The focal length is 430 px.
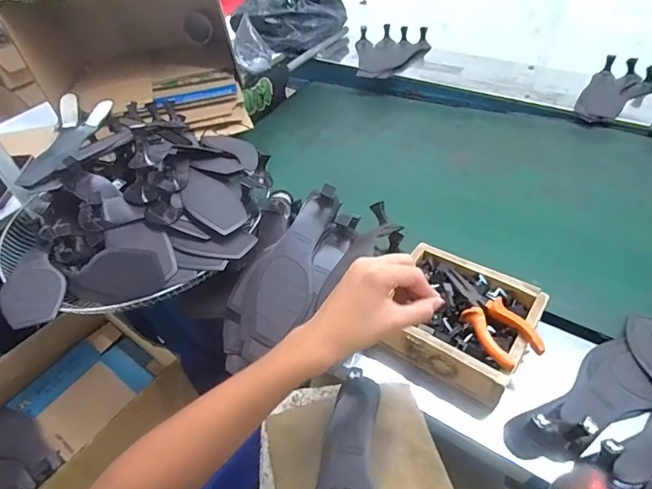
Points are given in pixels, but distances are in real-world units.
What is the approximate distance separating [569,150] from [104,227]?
2.747ft

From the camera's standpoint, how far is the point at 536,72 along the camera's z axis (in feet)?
3.55

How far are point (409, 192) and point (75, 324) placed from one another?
734mm

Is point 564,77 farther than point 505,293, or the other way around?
point 564,77

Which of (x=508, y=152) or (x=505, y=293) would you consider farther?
(x=508, y=152)

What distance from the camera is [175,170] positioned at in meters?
0.66

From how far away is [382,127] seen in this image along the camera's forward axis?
3.447 feet

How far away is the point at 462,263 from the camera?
1.935ft

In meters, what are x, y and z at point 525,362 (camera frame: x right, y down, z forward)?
(0.263, 0.156, 0.564)

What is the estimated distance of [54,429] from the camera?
2.569 feet

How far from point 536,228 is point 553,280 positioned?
10.0 centimetres

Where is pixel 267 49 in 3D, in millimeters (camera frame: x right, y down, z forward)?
(-163, -546, 1196)

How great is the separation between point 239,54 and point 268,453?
3.332ft

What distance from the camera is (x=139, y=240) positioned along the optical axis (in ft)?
2.01

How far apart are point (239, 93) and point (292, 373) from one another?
81.2cm

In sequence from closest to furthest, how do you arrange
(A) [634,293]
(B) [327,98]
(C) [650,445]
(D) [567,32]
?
(C) [650,445], (A) [634,293], (B) [327,98], (D) [567,32]

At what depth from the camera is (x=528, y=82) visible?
1.03 metres

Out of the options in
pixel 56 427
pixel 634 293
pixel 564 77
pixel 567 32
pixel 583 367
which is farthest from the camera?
pixel 567 32

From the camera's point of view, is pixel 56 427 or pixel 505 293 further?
pixel 56 427

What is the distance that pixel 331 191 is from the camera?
604 mm

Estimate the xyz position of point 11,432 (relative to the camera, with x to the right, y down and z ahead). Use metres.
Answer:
(-0.577, 0.346, 0.786)

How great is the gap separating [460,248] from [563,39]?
1671mm

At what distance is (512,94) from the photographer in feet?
3.33
